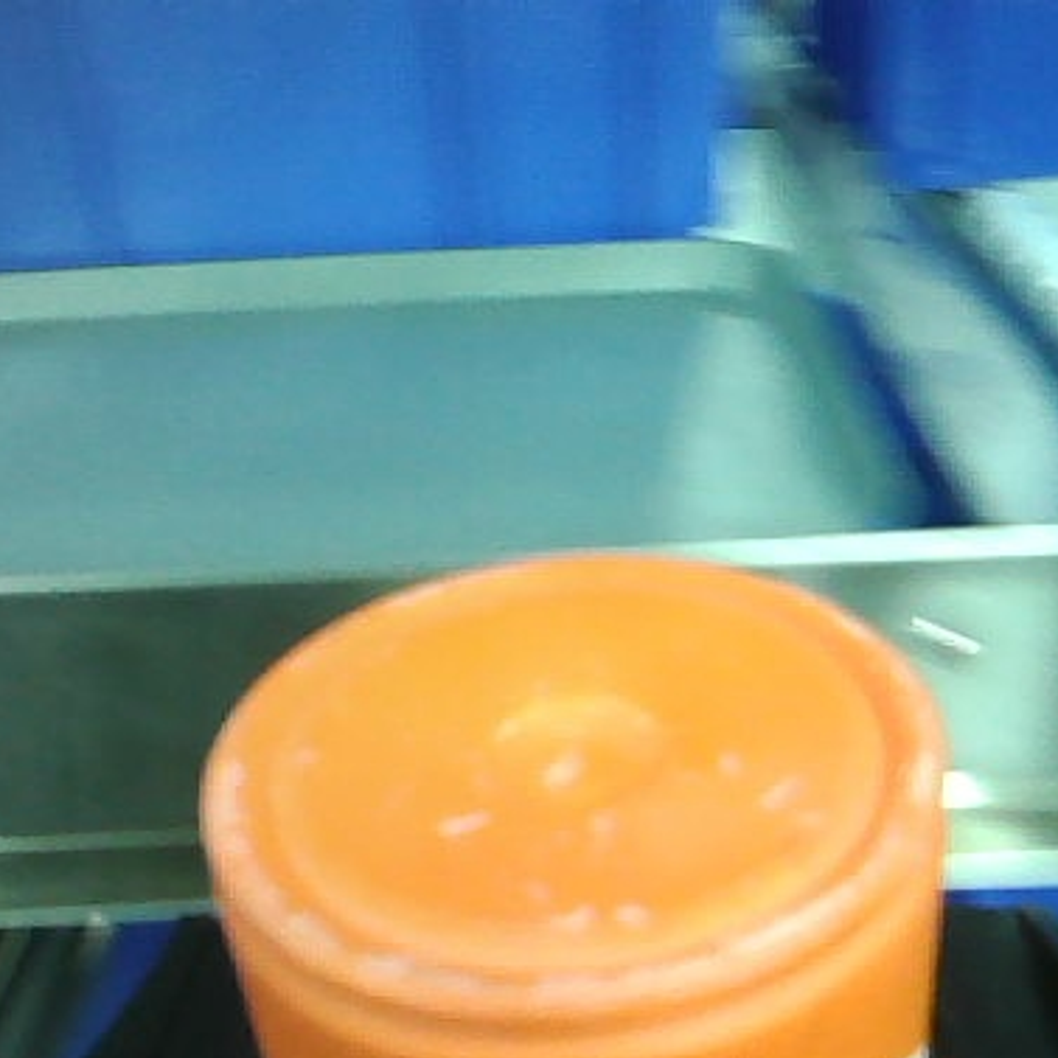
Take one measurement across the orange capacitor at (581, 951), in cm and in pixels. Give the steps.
Real span ≈ 4.2 cm
Opposite edges: (231, 951), (938, 951)
Span in the image = 938 − 231 = 707 px
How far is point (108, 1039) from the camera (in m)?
0.09
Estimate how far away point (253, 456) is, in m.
0.42
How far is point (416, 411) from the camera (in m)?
0.44
